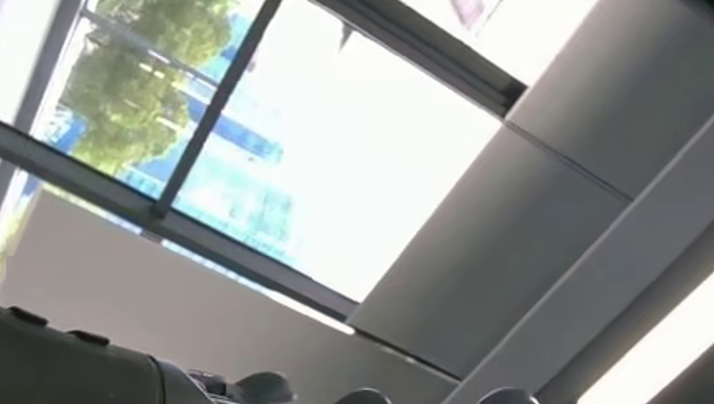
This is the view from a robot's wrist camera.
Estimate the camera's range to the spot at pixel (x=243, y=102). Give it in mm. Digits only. 3019
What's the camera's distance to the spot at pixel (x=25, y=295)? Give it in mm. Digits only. 3229
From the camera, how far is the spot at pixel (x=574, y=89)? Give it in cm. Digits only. 278.2
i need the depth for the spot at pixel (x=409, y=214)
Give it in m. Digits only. 3.174
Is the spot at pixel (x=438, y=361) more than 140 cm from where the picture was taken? yep
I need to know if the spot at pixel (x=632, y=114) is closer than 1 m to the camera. nope
